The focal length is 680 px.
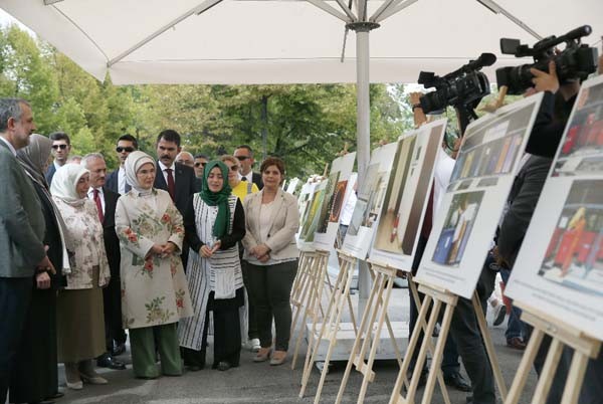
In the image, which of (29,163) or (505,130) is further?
(29,163)

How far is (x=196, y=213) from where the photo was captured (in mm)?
5750

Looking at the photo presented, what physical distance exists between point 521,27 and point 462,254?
420 centimetres

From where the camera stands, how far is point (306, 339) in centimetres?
711

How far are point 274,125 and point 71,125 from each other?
12.9 m

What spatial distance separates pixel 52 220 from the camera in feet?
15.1

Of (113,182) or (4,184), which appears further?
(113,182)

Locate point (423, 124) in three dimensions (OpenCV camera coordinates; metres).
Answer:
(0.67, -0.43, 3.70)

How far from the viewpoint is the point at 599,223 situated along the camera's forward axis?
187cm

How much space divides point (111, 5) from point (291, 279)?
113 inches

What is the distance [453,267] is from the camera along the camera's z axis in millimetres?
2613

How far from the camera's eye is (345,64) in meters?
7.15

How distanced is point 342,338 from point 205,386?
118cm

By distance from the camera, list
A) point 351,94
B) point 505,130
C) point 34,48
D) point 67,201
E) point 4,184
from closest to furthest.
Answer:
point 505,130
point 4,184
point 67,201
point 351,94
point 34,48

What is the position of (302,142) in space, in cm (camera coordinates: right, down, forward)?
(1, -164, 1861)

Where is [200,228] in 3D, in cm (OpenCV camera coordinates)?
(-85, 23, 572)

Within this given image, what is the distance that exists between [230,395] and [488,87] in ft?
9.56

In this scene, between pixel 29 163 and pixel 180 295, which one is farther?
pixel 180 295

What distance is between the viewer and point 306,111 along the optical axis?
711 inches

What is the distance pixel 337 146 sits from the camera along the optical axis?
60.9 feet

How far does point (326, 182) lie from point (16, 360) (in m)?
2.85

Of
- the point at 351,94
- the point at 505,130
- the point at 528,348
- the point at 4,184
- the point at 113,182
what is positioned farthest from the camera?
the point at 351,94

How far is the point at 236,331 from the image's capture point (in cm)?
579
